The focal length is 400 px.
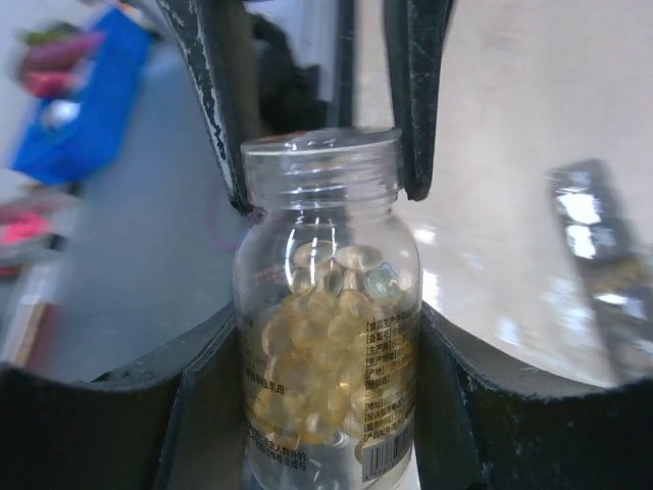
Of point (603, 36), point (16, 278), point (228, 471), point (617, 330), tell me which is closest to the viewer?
point (228, 471)

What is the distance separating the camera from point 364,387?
0.301 feet

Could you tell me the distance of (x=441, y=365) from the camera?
9.3 cm

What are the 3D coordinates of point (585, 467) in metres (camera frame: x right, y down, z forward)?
(0.030, 0.026, 0.047)

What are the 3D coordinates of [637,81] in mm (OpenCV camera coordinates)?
(275, -154, 360)

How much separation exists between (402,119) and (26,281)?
83.7 cm

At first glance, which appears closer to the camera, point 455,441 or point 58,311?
point 455,441

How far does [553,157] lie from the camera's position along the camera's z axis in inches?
14.46

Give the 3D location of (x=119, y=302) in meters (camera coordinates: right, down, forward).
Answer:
(-0.301, 0.072, 0.559)

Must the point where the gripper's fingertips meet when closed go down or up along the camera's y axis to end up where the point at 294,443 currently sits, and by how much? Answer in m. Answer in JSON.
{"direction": "down", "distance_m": 0.027}

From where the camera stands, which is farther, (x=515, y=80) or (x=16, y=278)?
(x=16, y=278)

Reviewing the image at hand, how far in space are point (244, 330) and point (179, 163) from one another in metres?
0.596

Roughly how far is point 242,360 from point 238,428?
0.065 ft

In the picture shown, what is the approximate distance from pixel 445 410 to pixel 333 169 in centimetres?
5.8

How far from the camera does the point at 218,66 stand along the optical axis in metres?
0.092

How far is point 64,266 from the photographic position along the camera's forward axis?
25.99 inches

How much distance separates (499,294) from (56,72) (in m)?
0.905

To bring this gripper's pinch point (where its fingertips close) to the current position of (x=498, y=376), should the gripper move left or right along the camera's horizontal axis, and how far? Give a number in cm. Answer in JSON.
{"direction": "right", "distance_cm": 3.2}

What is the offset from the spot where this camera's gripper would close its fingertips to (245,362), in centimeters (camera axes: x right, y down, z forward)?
(-2.1, 1.0, -4.9)

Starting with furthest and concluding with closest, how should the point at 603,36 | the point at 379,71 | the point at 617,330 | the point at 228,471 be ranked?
the point at 379,71
the point at 603,36
the point at 617,330
the point at 228,471

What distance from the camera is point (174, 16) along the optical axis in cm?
8.7

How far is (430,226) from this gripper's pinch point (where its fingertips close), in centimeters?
27.0

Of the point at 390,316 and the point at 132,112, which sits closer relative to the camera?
the point at 390,316

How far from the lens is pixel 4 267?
2.438ft

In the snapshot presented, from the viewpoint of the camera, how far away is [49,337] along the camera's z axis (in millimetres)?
602

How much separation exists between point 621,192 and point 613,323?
0.366 ft

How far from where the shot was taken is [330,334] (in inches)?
3.46
